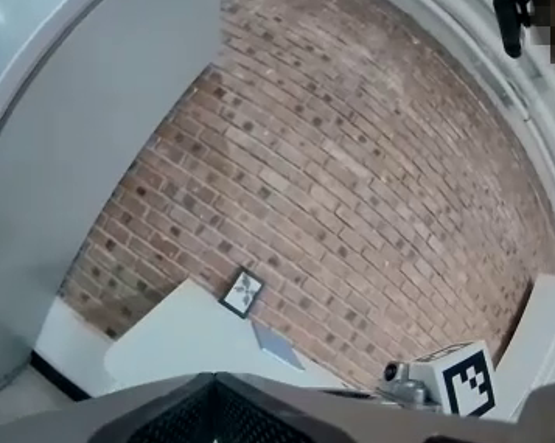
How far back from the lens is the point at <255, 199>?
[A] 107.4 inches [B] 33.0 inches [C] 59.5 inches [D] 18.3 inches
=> B
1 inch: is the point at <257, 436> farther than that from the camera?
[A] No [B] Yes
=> B
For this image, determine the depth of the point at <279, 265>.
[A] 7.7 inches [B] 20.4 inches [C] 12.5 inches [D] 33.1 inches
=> D
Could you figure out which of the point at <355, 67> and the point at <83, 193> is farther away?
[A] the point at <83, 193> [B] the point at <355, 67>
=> B
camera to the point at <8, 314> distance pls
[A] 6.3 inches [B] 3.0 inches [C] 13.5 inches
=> C
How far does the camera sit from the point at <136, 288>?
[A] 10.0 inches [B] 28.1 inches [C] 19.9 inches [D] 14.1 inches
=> B
